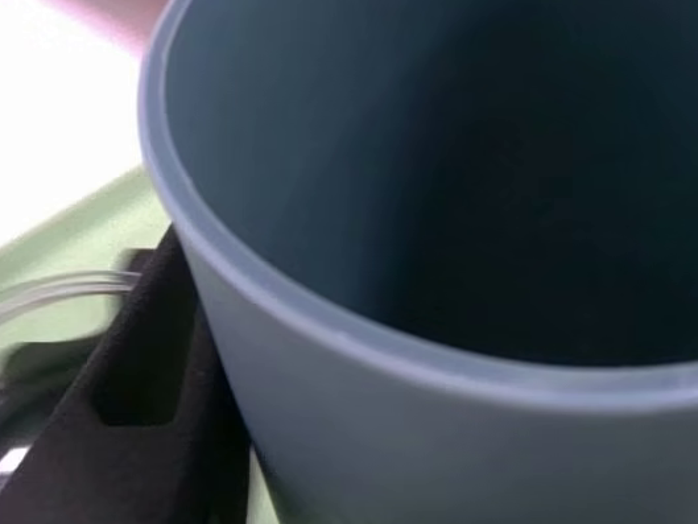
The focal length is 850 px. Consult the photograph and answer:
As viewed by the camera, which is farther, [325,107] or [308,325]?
[325,107]

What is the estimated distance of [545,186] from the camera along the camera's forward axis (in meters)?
0.121

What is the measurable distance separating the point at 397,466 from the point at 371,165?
0.200 ft

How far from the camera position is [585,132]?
113mm

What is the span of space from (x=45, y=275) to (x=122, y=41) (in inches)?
5.64

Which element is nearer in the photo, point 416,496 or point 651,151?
point 416,496

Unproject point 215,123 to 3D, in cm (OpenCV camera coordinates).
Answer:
(-1.3, -1.4, 8.5)

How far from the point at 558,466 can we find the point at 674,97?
0.065 metres

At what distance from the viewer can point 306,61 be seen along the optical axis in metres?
0.097

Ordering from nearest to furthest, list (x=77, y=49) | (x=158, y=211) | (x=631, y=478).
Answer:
(x=631, y=478) → (x=158, y=211) → (x=77, y=49)

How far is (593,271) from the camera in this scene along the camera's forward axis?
0.417 ft

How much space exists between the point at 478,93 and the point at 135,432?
61 mm

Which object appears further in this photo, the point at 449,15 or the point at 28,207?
the point at 28,207

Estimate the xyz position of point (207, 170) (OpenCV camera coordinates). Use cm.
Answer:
(-1.3, -0.9, 8.4)

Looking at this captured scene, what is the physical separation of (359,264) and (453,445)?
72 millimetres

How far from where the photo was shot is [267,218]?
0.102 meters

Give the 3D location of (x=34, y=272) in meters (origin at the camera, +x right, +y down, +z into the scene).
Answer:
(-0.098, 0.003, 0.284)

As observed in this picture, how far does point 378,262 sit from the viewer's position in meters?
0.128

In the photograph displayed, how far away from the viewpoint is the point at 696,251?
0.111 metres

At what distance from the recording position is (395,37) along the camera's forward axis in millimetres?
104

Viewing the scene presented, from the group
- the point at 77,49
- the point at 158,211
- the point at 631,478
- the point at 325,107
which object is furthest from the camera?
the point at 77,49

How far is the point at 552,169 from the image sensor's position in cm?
11.9
